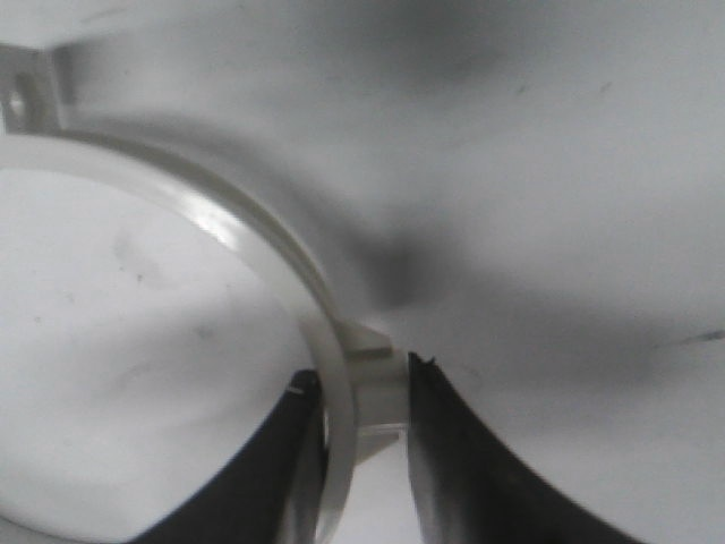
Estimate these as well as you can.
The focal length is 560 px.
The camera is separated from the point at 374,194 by 13.6 centimetres.
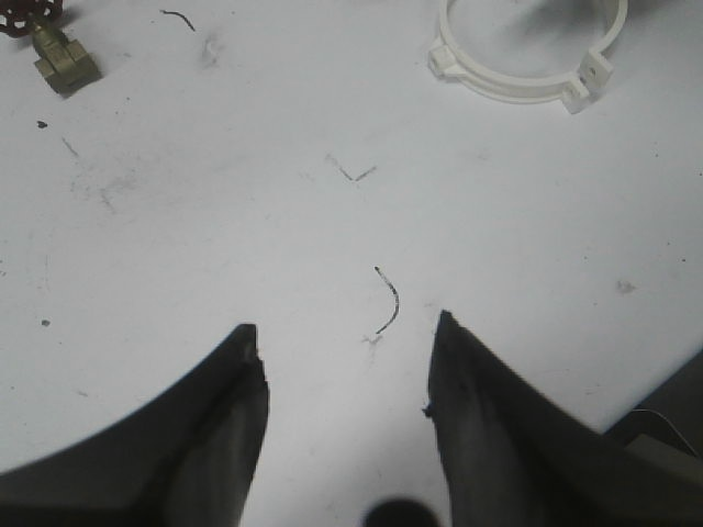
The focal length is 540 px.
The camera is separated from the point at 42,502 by 5.9 centimetres.
